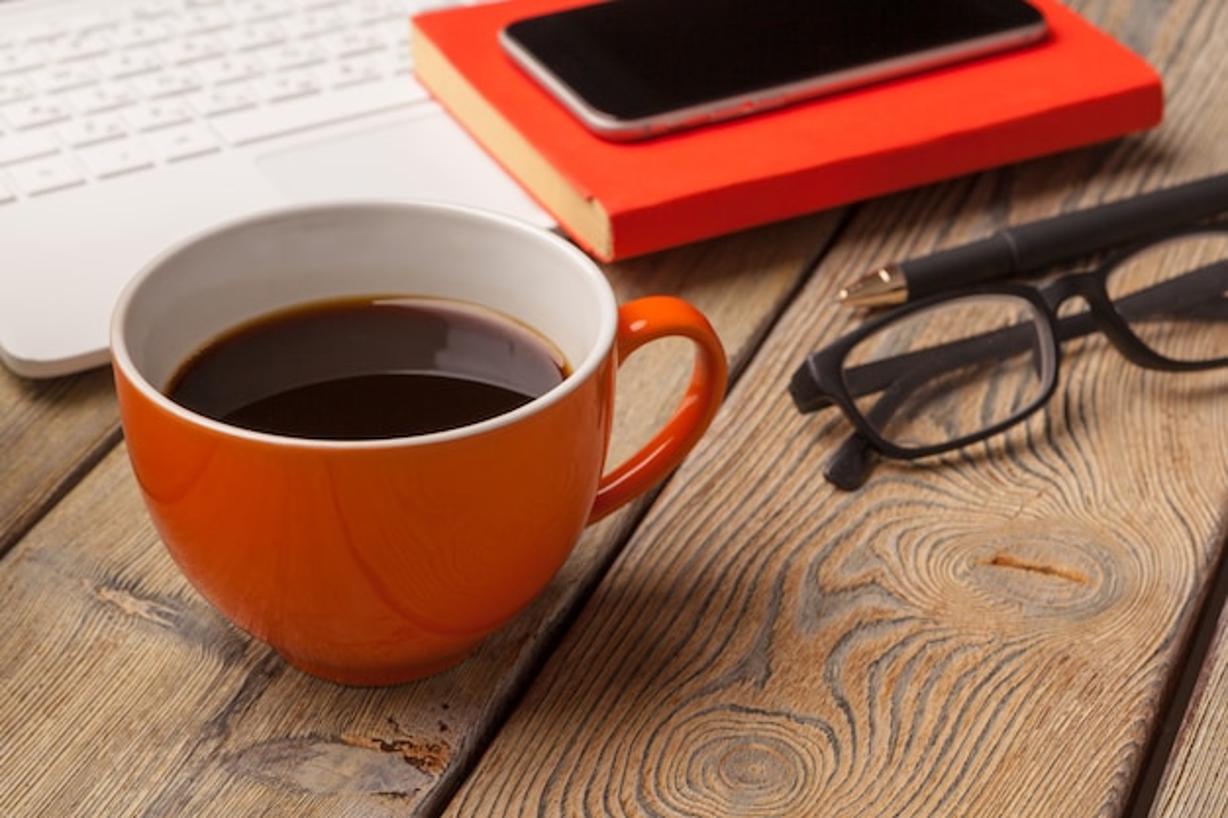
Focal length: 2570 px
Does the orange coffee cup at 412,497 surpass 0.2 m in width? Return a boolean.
false
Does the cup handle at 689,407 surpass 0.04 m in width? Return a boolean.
false
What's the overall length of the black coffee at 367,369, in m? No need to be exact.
0.08 m
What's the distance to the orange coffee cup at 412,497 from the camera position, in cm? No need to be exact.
47 cm
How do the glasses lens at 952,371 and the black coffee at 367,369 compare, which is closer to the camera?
the black coffee
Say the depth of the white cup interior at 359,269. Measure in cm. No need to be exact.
54 cm
